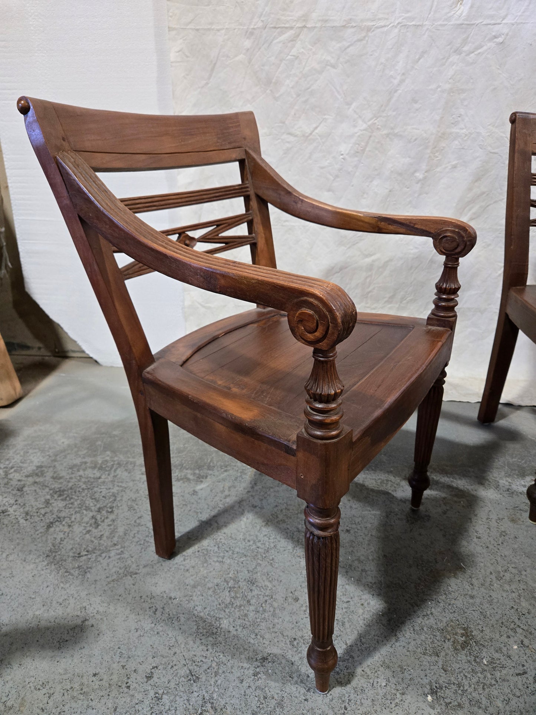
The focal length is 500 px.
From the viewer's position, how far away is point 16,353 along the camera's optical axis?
219 centimetres

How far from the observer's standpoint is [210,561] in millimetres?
1136

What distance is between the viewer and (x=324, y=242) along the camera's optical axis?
1.77m

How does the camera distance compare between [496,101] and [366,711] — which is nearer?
[366,711]

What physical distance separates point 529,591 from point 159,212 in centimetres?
154

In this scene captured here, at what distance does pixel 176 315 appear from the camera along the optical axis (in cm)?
195

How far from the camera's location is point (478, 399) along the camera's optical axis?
179cm

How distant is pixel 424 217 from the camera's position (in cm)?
102

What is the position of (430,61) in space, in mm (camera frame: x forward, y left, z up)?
(1540, -495, 904)

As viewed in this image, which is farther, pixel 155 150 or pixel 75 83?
pixel 75 83

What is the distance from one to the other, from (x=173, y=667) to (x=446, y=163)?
158cm

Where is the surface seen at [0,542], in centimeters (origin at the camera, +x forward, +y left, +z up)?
(119, 63, -44)

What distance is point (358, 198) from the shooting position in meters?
1.72

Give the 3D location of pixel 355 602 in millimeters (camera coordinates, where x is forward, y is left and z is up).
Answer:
(1036, -180, -502)

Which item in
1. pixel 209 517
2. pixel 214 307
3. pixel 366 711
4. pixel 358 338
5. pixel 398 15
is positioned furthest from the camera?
pixel 214 307

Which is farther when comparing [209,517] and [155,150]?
[209,517]

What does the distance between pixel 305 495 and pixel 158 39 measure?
1558mm

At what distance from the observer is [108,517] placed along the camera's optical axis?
4.15 ft

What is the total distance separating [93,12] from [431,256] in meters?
1.37

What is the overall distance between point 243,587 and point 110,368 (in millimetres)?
1266

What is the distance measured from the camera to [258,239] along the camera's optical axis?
124cm

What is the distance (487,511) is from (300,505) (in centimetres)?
47

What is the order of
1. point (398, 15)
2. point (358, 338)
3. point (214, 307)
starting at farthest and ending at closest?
1. point (214, 307)
2. point (398, 15)
3. point (358, 338)
